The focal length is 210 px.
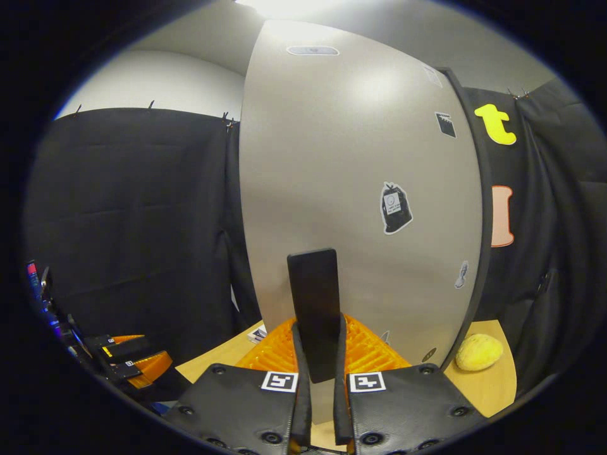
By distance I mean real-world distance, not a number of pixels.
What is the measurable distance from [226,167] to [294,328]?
1500 mm

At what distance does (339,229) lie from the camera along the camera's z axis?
0.443 ft

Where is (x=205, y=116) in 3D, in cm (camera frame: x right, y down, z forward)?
(-82.0, -100.8, 125.8)

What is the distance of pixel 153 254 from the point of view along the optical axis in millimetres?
935

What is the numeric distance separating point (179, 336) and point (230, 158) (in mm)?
1463

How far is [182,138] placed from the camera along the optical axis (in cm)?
110.4

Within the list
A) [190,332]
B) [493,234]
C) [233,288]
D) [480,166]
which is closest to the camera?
[480,166]

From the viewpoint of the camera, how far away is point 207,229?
129.3 centimetres

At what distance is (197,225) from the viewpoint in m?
1.232

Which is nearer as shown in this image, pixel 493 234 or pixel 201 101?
pixel 493 234

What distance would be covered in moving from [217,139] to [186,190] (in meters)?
0.575

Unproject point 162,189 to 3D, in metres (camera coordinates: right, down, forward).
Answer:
(-0.877, -0.264, 1.003)

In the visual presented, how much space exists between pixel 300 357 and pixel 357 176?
0.134 meters

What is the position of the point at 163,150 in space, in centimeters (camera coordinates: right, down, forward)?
(-92.0, -56.5, 98.2)

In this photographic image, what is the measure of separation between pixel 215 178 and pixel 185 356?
1.481m

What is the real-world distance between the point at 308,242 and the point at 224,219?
1.362m

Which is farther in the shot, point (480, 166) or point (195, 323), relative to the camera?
point (195, 323)

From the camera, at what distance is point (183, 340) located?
96.1 centimetres

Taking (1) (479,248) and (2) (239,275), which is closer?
(1) (479,248)

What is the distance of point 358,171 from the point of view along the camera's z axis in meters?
0.135

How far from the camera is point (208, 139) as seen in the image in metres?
1.307

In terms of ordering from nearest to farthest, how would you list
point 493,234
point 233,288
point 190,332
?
1. point 493,234
2. point 190,332
3. point 233,288

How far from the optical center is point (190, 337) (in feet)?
3.341
